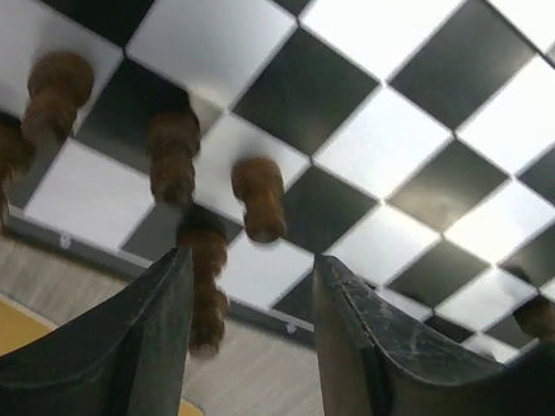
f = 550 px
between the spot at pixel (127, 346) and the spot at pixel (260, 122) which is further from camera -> the spot at pixel (260, 122)
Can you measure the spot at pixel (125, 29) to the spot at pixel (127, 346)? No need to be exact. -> 8 centimetres
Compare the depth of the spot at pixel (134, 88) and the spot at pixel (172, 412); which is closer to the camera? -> the spot at pixel (172, 412)
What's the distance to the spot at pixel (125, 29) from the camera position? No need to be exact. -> 13 centimetres
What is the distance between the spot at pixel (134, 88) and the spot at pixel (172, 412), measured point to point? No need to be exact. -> 8 centimetres
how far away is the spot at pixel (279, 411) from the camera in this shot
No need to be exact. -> 30 centimetres
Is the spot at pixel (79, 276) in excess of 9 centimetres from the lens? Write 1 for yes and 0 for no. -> 1
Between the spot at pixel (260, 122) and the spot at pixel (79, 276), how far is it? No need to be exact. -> 10 centimetres
